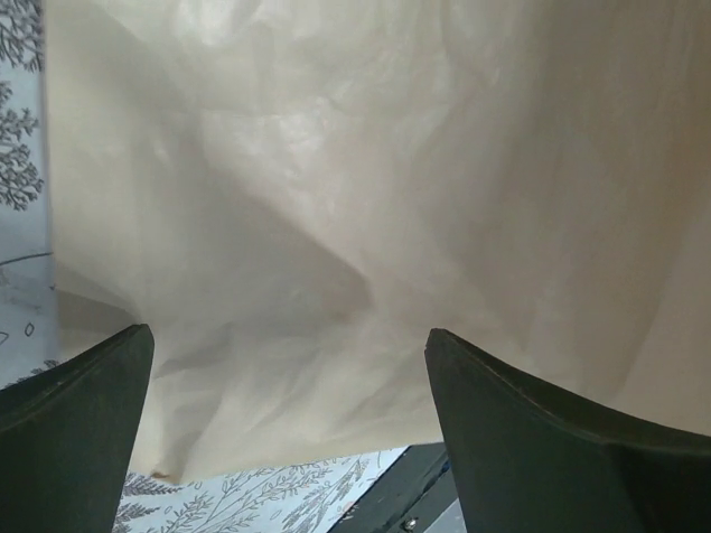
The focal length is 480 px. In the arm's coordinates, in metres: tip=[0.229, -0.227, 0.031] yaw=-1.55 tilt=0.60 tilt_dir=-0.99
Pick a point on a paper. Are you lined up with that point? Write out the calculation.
Paper: at (359, 173)
Going straight down, the gripper lands at: (262, 302)
Gap right in the picture ≈ 0.036 m
Gap up in the picture ≈ 0.040 m
Picture right, in the arm's axes = (cos(yaw), sin(yaw)) = (cos(-1.55), sin(-1.55)) = (0.021, -1.000)
Picture up, in the arm's axes = (-sin(yaw), cos(yaw)) = (1.000, 0.021)
Move = gap right * picture right + gap up * picture up = 0.036 * (0.021, -1.000) + 0.040 * (1.000, 0.021) = (0.041, -0.035) m
New position = tip + move = (0.229, -0.227) + (0.041, -0.035) = (0.270, -0.262) m
Distance to move = sqrt(0.041^2 + (-0.035)^2) = 0.054 m
Lined up (within 0.02 m)? 0.054 >= 0.02, so no
